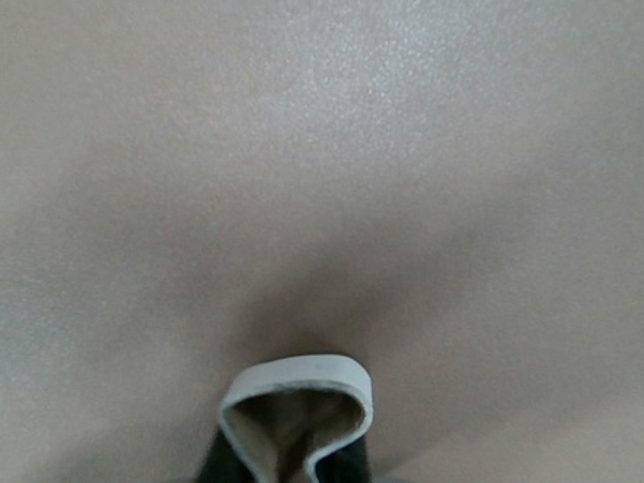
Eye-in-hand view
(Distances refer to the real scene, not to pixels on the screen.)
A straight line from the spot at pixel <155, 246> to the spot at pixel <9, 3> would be 6.8 centimetres long.
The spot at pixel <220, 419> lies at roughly 13.9 centimetres from the camera.
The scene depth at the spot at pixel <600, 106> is 14.0 centimetres.
